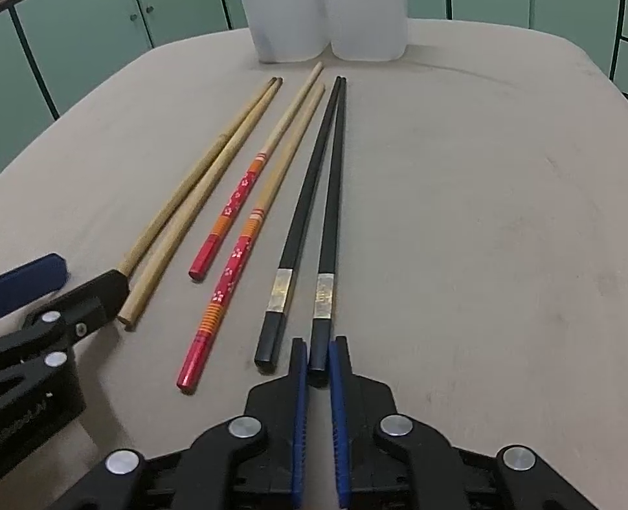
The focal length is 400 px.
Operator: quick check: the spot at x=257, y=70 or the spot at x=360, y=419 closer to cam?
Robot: spot at x=360, y=419
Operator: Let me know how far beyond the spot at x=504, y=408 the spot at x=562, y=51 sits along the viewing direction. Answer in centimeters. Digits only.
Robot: 19.7
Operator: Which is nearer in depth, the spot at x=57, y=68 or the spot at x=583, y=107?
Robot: spot at x=583, y=107
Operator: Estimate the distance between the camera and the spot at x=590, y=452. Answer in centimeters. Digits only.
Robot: 8.7
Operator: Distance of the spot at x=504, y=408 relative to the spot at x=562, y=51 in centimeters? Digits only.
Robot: 37.2
